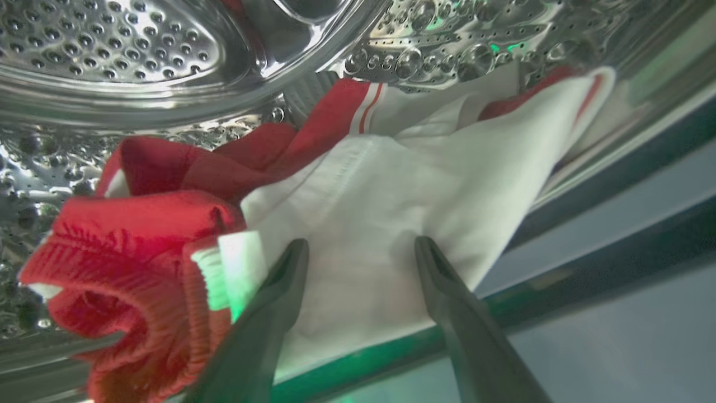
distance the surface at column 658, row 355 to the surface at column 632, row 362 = 38 mm.
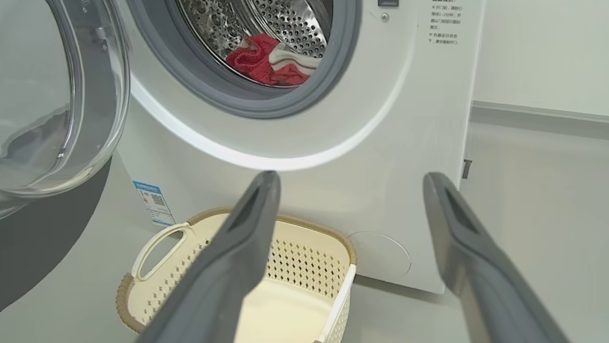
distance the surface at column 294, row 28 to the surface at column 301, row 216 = 393 mm.
